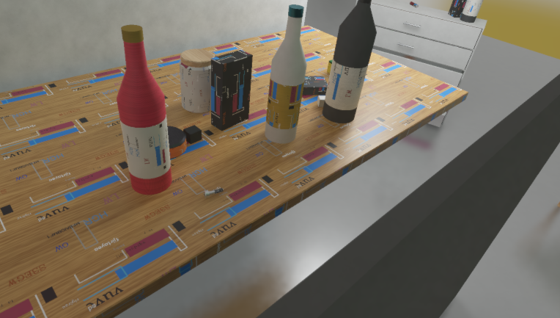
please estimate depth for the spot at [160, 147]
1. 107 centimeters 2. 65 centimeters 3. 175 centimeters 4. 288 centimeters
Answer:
2.
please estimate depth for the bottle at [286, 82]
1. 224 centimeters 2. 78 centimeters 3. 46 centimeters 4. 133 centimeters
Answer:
2.
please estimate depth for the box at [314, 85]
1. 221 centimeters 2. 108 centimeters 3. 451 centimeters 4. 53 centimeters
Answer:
2.
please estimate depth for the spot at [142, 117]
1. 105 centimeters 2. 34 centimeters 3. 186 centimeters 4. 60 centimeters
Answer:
4.
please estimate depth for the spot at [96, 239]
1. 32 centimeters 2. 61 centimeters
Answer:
2.
